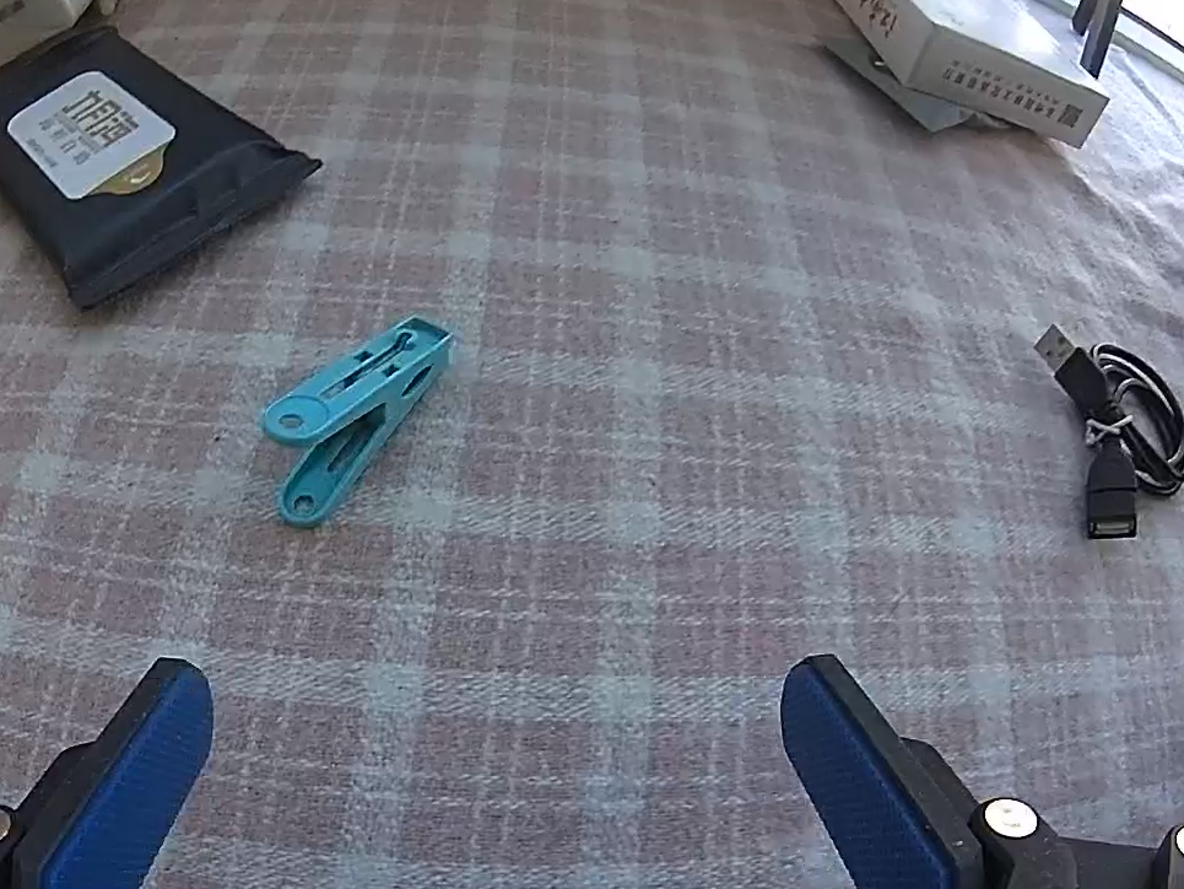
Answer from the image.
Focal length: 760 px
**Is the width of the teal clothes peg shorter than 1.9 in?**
yes

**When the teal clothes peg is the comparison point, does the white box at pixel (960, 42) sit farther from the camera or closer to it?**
farther

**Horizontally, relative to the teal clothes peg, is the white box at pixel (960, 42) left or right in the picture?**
right

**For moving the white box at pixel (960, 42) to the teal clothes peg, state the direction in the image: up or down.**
down

